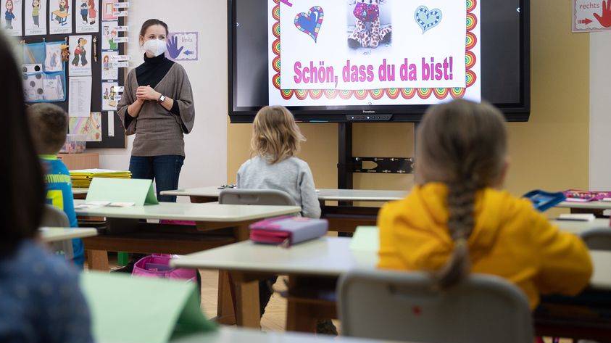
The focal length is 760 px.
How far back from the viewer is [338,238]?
6.23 feet

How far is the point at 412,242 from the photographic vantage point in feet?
4.19

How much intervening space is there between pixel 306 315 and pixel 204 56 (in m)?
3.70

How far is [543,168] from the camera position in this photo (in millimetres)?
4559

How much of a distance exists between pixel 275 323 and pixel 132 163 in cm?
139

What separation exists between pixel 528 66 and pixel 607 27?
0.58m

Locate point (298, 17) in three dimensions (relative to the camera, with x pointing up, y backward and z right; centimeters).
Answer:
(95, -468, -4)

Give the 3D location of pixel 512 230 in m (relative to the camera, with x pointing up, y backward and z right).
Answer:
(-0.10, -1.25, 0.33)

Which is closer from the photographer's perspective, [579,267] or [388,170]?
[579,267]

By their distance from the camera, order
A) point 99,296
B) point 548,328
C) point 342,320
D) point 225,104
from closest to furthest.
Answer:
point 99,296 < point 342,320 < point 548,328 < point 225,104

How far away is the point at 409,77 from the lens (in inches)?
177

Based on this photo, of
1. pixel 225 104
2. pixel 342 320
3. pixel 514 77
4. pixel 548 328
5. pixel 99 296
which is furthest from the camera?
pixel 225 104

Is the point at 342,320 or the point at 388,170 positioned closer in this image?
the point at 342,320

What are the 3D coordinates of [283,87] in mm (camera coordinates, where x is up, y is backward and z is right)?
(524, -4729, -136)

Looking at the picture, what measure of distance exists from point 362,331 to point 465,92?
3324 millimetres

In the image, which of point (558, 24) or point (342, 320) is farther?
point (558, 24)

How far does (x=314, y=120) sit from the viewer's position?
462 centimetres

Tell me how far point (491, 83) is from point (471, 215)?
10.5 ft

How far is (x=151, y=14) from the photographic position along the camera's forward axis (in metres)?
5.29

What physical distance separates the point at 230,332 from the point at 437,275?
330 millimetres

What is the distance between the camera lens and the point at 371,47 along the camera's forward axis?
4.56 metres

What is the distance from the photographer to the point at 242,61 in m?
4.81

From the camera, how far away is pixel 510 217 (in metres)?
1.25
